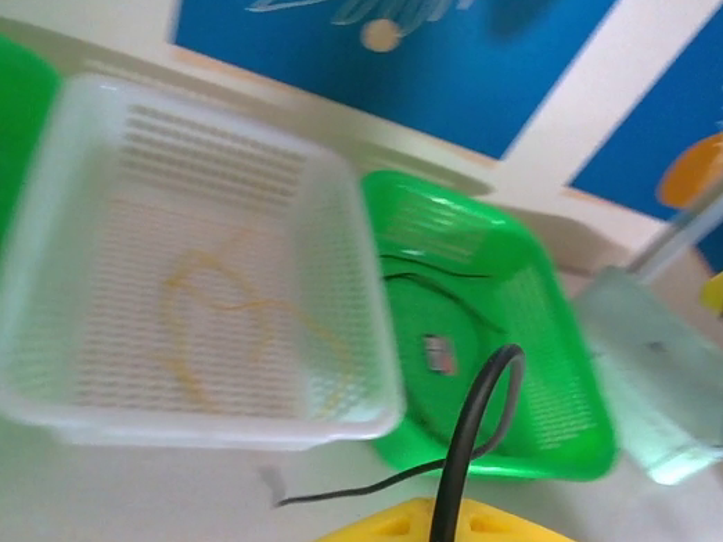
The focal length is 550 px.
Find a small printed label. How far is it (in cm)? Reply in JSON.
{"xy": [439, 350], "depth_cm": 63.2}
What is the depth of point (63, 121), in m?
0.422
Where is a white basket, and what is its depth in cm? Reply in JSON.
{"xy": [117, 347], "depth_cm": 43.6}
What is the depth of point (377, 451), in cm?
49.8
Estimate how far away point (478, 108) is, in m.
0.666
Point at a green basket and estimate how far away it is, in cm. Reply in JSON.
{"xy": [470, 276], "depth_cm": 75.0}
